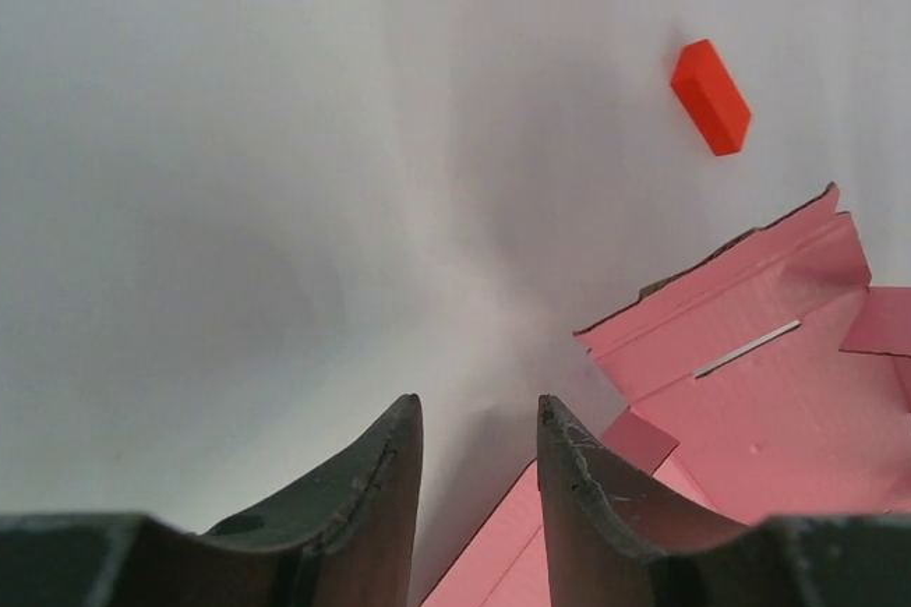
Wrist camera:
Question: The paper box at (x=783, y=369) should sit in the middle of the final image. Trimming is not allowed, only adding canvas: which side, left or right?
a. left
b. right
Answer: b

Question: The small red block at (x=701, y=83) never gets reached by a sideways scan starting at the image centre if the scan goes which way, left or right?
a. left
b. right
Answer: a

